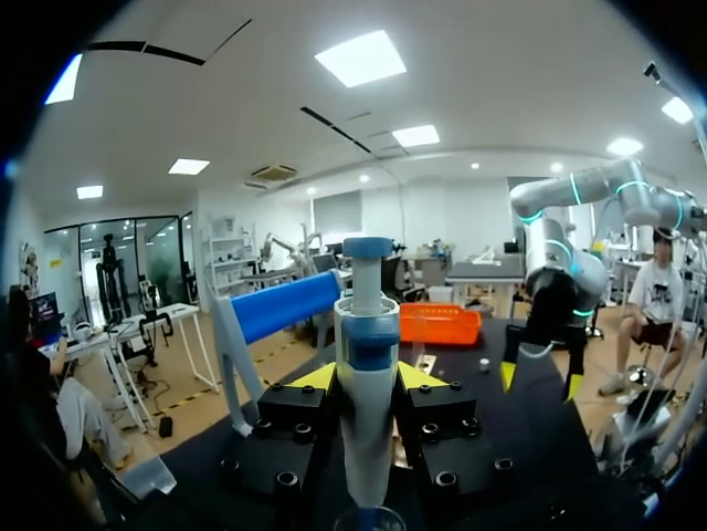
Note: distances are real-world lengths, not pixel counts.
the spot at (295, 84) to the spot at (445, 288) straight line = 12 feet.
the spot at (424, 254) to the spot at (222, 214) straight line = 14 feet.
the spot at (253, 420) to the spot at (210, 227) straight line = 15 feet.
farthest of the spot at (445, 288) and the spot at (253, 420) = The spot at (445, 288).
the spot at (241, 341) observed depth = 1 foot.
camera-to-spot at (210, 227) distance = 12 feet.
